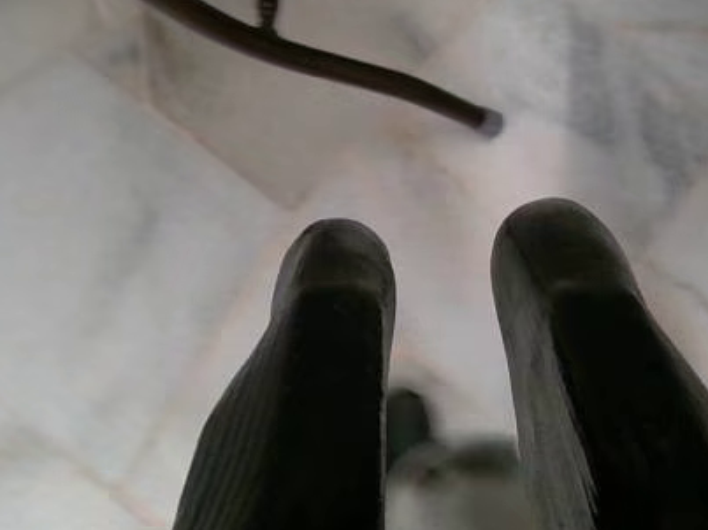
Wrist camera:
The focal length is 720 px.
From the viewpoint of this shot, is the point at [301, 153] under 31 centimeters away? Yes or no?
no

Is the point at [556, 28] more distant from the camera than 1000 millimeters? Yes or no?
no

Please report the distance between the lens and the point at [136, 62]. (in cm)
About 66 centimeters from the camera.

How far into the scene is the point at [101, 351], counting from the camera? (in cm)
Looks like 65 centimeters.

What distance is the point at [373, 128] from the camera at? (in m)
It's roughly 0.66 meters from the lens.

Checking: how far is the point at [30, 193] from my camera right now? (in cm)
It's roughly 66 centimeters from the lens.

